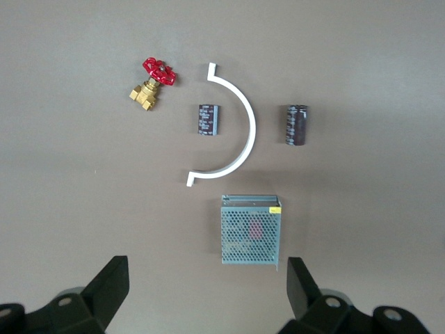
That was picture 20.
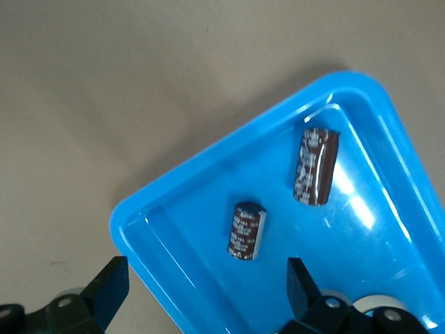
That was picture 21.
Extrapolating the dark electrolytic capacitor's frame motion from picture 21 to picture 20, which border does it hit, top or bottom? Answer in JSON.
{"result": "top"}
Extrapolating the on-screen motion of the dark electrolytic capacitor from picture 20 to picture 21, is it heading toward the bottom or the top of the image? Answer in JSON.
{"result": "the bottom"}
